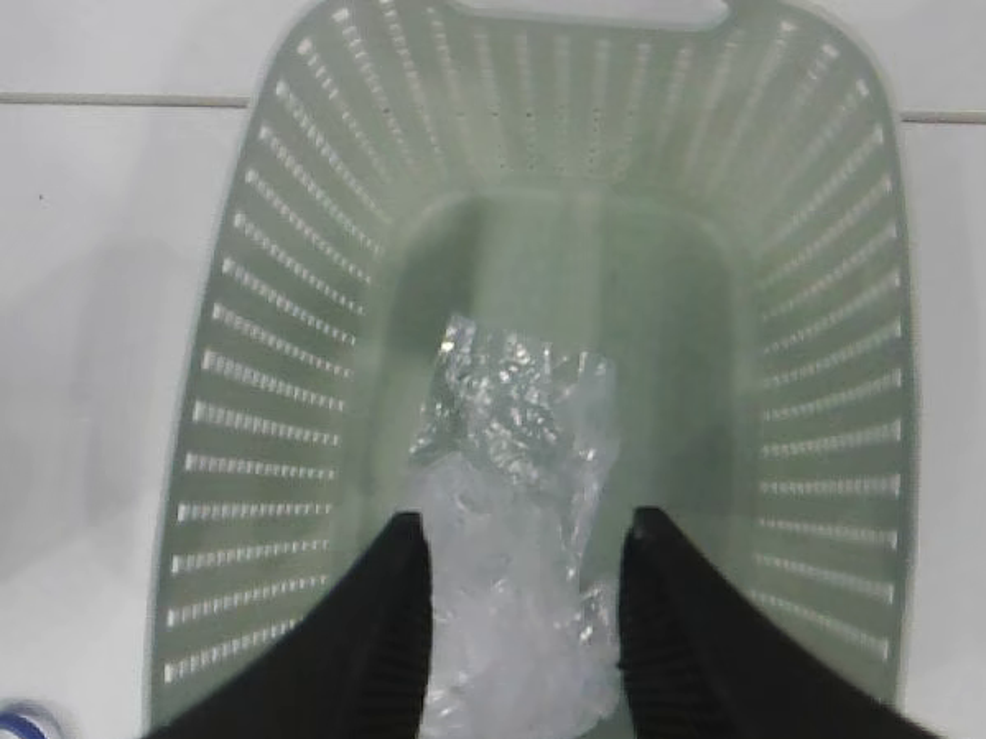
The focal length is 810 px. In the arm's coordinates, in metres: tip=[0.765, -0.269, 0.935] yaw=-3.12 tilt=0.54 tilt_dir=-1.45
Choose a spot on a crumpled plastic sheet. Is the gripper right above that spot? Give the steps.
Crumpled plastic sheet: pixel (512, 545)
Spot straight below the gripper: (540, 490)
Error right in the image ≈ -0.008 m
Error up in the image ≈ -0.018 m
Image right, in the arm's axes = (cos(yaw), sin(yaw)) = (cos(-3.12), sin(-3.12)) = (-1.000, -0.022)
Image up, in the arm's axes = (-sin(yaw), cos(yaw)) = (0.022, -1.000)
Move = error right × image right + error up × image up = -0.008 × (-1.000, -0.022) + (-0.018) × (0.022, -1.000) = (0.008, 0.018) m
New position = tip + move = (0.765, -0.269) + (0.008, 0.018) = (0.773, -0.251) m
Distance to move = √(0.008² + 0.018²) = 0.01970 m
Lined up (within 0.02 m)? 0.01970 < 0.02, so yes
